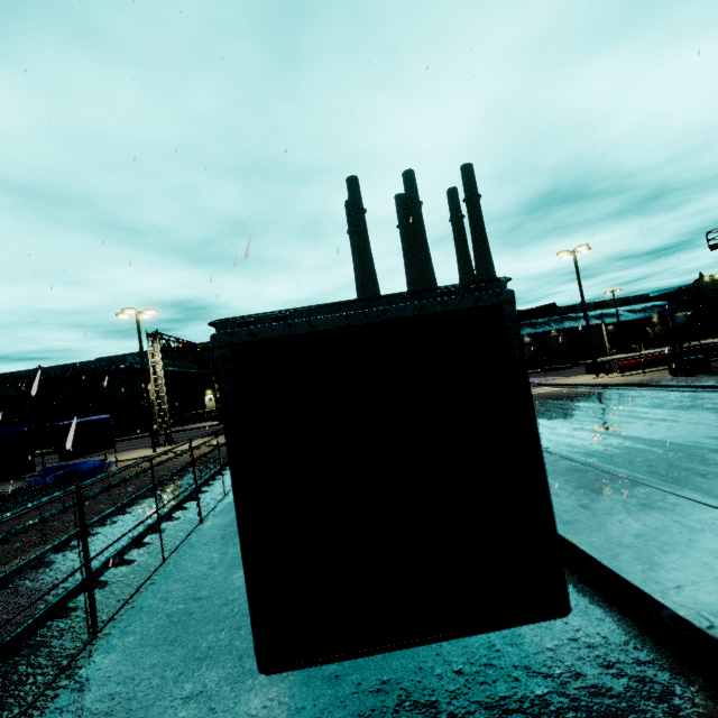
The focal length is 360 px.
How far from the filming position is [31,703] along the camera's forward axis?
3.96 m

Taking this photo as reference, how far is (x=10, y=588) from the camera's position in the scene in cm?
683

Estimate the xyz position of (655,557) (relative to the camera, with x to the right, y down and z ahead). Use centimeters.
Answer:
(389, 259, 470)

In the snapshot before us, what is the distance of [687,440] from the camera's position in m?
10.1

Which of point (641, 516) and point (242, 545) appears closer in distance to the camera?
point (242, 545)

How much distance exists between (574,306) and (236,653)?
273ft

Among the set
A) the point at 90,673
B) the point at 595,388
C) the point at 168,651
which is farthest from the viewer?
the point at 595,388

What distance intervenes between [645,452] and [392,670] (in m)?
9.18

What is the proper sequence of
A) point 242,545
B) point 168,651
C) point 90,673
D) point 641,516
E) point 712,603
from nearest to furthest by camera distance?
point 242,545
point 712,603
point 90,673
point 168,651
point 641,516

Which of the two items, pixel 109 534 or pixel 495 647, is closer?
pixel 495 647

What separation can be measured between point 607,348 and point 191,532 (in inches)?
2577

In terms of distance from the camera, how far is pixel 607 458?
9648 mm

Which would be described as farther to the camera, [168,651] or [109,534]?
[109,534]

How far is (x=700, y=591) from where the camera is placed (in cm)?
397

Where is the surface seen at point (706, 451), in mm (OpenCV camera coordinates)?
(8682, 2314, 8977)

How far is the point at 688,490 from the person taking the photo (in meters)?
6.38

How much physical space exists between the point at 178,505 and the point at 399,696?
8580mm

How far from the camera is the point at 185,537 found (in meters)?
8.13

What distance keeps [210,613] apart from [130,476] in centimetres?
1280

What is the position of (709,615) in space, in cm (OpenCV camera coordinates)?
(355, 259, 363)

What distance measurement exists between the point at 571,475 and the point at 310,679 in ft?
22.1

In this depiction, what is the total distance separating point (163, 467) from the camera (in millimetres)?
18000

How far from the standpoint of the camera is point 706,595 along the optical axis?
12.8 feet
